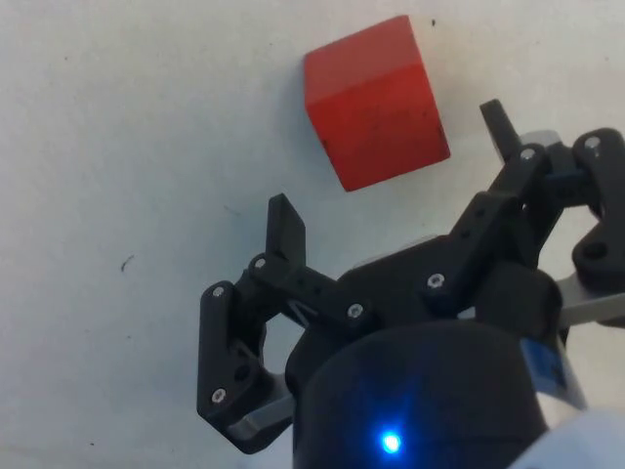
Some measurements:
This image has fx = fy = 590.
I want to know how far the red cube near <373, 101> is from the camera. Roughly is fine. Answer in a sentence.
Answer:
The red cube near <373, 101> lies at roughly 24 centimeters from the camera.
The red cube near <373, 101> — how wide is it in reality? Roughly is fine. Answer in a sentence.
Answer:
The span of the red cube near <373, 101> from edge to edge is 5 centimeters.
